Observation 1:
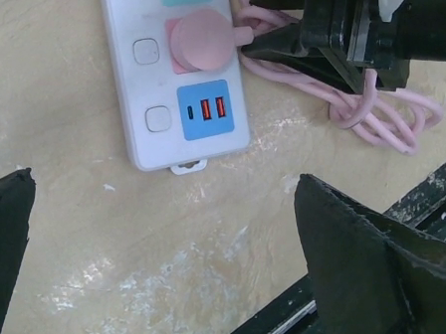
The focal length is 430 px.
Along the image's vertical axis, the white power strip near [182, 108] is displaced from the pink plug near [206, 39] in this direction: down.
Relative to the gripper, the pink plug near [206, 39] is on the right.
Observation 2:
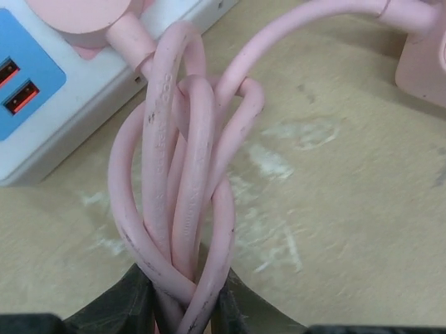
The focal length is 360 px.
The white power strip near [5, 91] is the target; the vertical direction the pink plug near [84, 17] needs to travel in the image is down.
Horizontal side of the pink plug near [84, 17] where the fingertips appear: right
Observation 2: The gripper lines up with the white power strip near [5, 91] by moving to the left.
